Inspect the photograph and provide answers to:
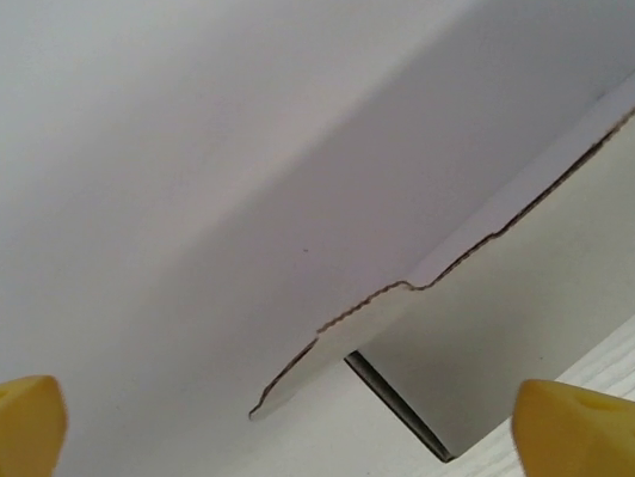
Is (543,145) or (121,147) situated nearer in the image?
(543,145)

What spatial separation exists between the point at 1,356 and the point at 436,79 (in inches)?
10.59

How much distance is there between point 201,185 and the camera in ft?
0.78

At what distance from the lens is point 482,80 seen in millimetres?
221

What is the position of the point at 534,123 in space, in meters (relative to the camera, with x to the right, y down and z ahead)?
(0.098, -0.052, 0.216)

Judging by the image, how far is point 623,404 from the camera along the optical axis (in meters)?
0.08

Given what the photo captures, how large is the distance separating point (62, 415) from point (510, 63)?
223 millimetres

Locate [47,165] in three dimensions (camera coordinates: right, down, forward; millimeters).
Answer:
(-151, -41, 250)

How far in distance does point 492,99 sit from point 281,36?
0.356 ft

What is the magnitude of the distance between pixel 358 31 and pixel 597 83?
0.364 feet

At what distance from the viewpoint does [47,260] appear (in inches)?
9.66

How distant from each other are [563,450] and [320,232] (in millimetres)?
154

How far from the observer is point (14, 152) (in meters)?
0.25

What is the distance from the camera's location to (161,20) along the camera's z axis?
0.25 meters

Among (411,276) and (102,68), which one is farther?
(102,68)

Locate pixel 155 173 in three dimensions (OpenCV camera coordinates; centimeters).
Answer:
(-8.5, -3.4, 24.0)

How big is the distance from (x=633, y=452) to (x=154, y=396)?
212mm

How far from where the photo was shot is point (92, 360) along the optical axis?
0.777 feet

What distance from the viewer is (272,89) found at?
0.771 ft

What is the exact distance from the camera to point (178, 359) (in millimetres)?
231
